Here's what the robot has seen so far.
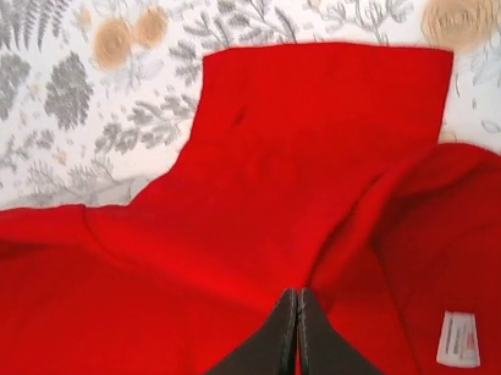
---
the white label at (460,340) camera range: 24.0 centimeters
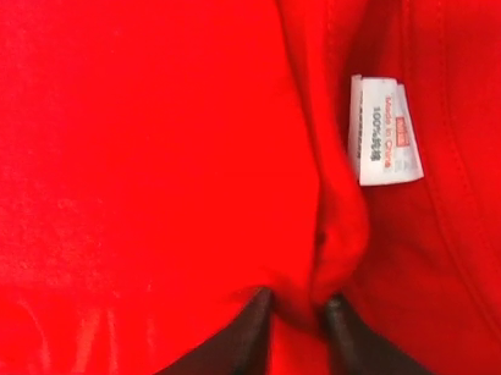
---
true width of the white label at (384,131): 1.7 centimeters
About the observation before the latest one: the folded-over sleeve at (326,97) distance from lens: 28.8 centimeters
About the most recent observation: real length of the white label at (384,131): 2.7 centimeters
